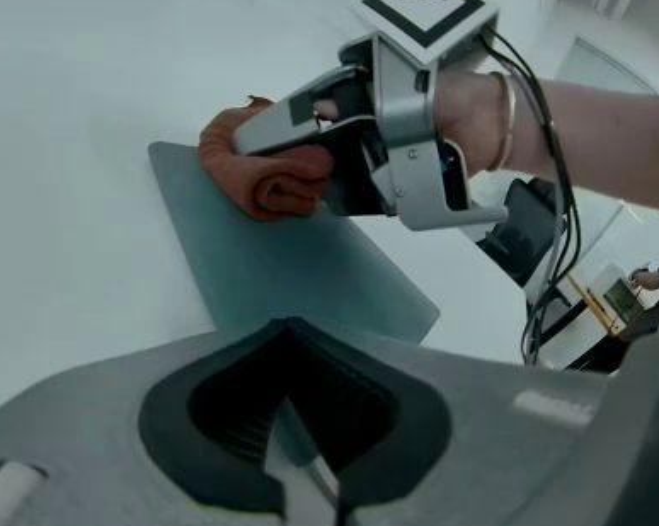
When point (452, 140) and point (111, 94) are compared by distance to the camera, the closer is point (452, 140).
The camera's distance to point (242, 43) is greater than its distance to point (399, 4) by 22.0 cm.
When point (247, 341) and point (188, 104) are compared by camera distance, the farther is point (188, 104).
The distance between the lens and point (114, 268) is 10.6 cm.
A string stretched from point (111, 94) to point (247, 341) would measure 29.0 cm.
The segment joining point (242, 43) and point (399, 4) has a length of 36.8 cm.
